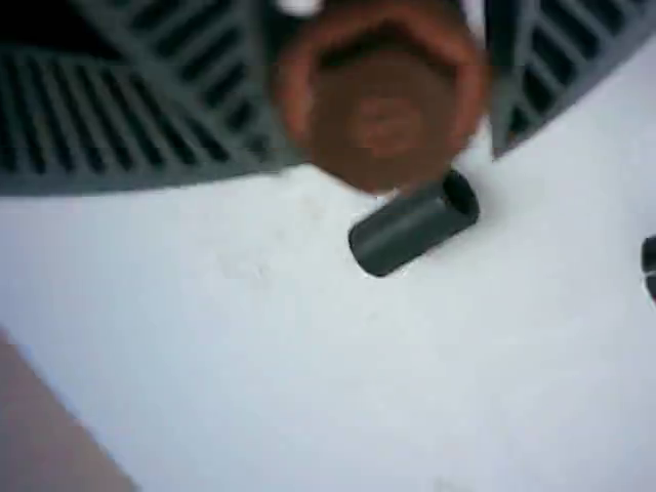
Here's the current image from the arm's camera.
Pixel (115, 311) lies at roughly 20.8 cm from the camera.
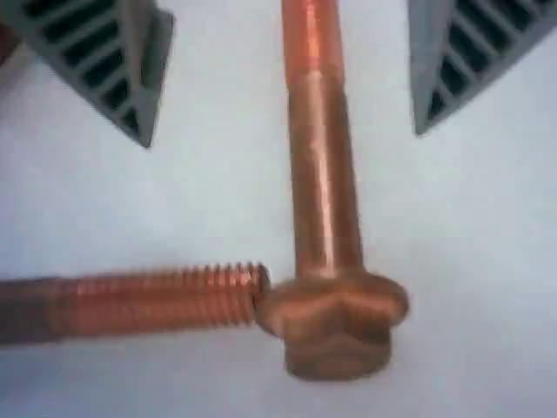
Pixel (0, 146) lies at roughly 15.3 cm from the camera.
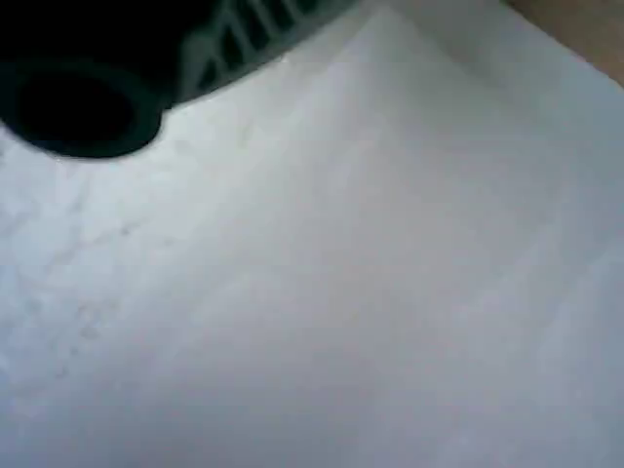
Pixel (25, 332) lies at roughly 23.8 cm from the camera.
